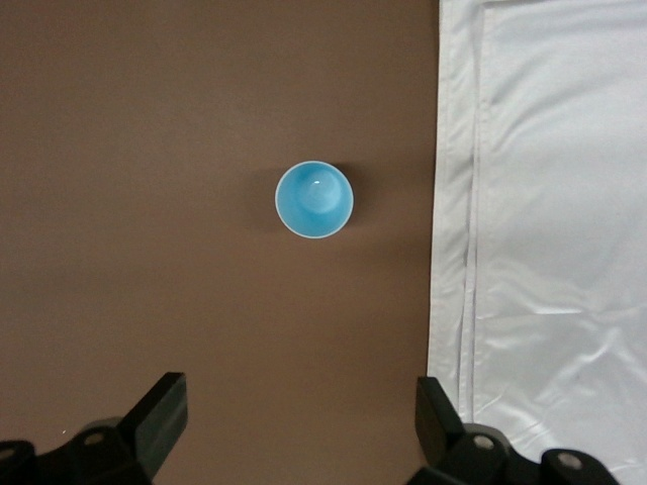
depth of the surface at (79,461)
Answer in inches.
3.8 in

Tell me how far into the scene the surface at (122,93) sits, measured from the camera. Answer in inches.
17.5 in

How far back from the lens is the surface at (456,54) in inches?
16.4 in

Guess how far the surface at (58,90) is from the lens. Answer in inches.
17.6 in

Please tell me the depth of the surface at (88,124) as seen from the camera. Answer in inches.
17.9 in

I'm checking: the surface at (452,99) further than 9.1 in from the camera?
yep

